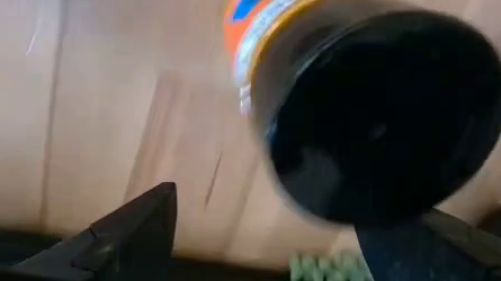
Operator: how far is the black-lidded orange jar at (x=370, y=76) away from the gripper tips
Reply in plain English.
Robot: 57 millimeters from the fingertips.
